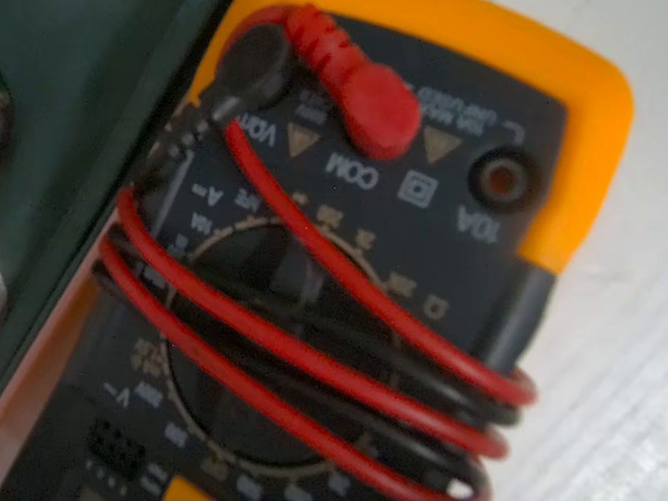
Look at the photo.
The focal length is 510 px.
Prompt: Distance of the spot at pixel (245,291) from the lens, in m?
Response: 0.080

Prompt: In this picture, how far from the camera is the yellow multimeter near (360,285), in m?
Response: 0.079

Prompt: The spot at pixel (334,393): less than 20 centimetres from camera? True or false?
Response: true

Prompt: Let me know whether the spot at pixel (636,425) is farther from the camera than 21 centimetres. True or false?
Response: false

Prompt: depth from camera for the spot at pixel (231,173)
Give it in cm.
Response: 8.4

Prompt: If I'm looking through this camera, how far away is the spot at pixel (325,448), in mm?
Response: 76

